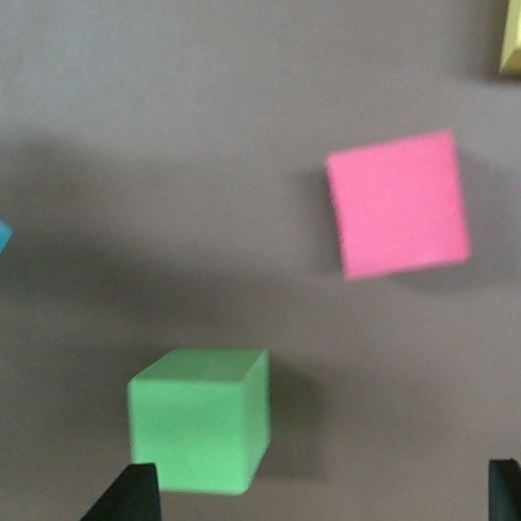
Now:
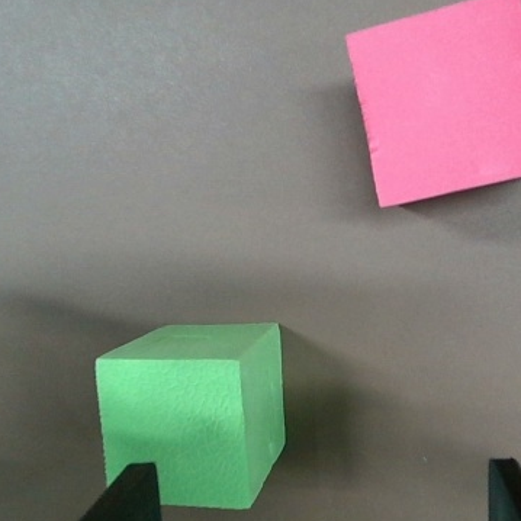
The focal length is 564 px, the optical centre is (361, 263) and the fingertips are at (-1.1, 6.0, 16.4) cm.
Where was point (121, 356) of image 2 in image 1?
[148, 377]
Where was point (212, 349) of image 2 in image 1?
[219, 372]
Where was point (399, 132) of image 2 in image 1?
[364, 227]
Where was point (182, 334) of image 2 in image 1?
[192, 358]
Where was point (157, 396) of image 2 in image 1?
[176, 409]
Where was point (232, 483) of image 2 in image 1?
[230, 475]
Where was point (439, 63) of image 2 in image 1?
[392, 180]
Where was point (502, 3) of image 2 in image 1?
[439, 141]
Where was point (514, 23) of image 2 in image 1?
[447, 156]
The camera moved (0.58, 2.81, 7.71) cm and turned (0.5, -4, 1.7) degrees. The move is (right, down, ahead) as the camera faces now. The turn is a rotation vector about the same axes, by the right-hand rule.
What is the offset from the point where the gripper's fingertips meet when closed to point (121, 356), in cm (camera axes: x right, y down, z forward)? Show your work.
Same point in image 1: (148, 377)
Lens distortion: small
Corrected for the turn = (148, 377) rotated by (-0.5, 4, -1.7) degrees = (195, 385)
Parallax in x = 195 − 121 = 74 px
Pixels from centre = 195 − 361 = -166 px
Depth = (focal length × move right − pixels from centre × move ahead) / parallax = (564 × 0.58 − (-166) × 7.71) / 74 = (327.12 − (-1279.86)) / 74 = 1606.98 / 74 = 21.7 cm
Right of the camera = (x − centre x) × depth / focal length = (121 − 361) × 21.7 / 564 = -9.2 cm
Down from the camera = (y − centre y) × depth / focal length = (356 − 263) × 21.7 / 564 = 3.6 cm
From the fingertips = (right, down, depth) − fingertips = (-9.2, 3.6, 21.7) − (-1.1, 6.0, 16.4) = (-8.1, -2.4, 5.3) cm
If I closed now, would that point be between the fingertips? no
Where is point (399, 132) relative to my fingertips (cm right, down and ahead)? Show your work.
Same point in image 1: (364, 227)
Lens distortion: small
Corrected for the turn = (364, 227) rotated by (-0.5, 4, -1.7) degrees = (402, 231)
Parallax in y = 231 − 132 = 99 px
Pixels from centre = 231 − 263 = -32 px
Depth = (focal length × move down − pixels from centre × move ahead) / parallax = (564 × 2.81 − (-32) × 7.71) / 99 = (1584.84 − (-246.72)) / 99 = 1831.56 / 99 = 18.5 cm
Right of the camera = (x − centre x) × depth / focal length = (399 − 361) × 18.5 / 564 = 1.2 cm
Down from the camera = (y − centre y) × depth / focal length = (132 − 263) × 18.5 / 564 = -4.3 cm
From the fingertips = (right, down, depth) − fingertips = (1.2, -4.3, 18.5) − (-1.1, 6.0, 16.4) = (2.3, -10.3, 2.1) cm
If I closed now, would that point be between the fingertips? no
